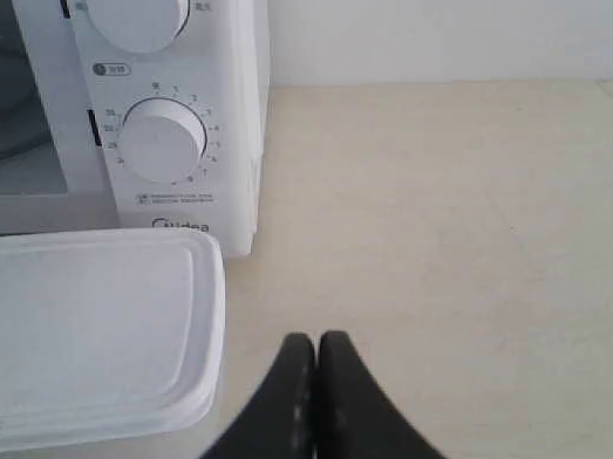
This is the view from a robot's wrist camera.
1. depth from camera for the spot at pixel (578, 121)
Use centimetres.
The range from the camera to the spot at pixel (578, 121) is 58.0 centimetres.
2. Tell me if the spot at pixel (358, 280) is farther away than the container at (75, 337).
yes
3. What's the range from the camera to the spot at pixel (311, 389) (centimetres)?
From the lens, the spot at pixel (311, 389) is about 9.4 centimetres away.
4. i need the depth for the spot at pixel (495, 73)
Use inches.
In camera coordinates, the spot at pixel (495, 73) has a depth of 25.8 inches.
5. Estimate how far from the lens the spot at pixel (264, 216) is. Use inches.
The camera is separated from the spot at pixel (264, 216) by 17.8 inches.
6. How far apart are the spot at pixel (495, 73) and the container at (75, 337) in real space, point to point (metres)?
A straight line from the spot at pixel (495, 73) to the container at (75, 337) would be 0.551 metres long.
